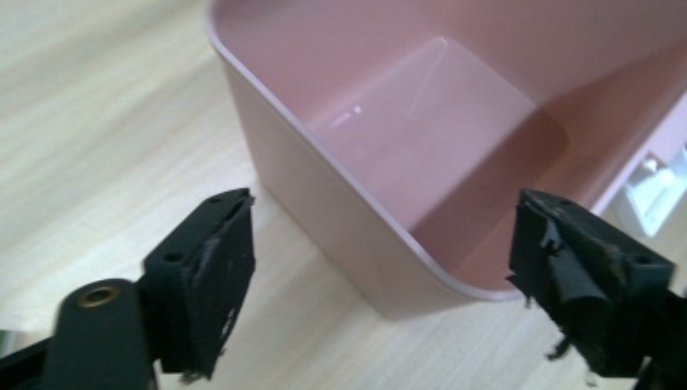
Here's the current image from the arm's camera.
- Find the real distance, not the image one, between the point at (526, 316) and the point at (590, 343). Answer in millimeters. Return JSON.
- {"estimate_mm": 186}
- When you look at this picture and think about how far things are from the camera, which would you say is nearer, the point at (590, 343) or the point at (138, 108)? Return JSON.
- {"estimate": "point at (590, 343)"}
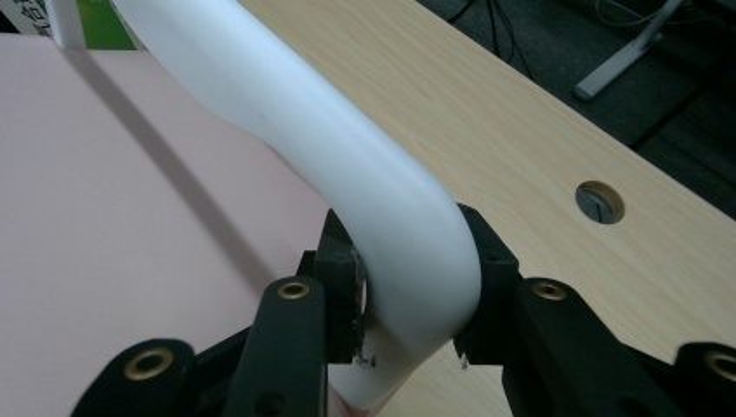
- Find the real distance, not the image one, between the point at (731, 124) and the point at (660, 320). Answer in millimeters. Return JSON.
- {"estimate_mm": 1427}
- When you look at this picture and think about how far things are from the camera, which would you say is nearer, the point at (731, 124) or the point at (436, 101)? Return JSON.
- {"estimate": "point at (436, 101)"}
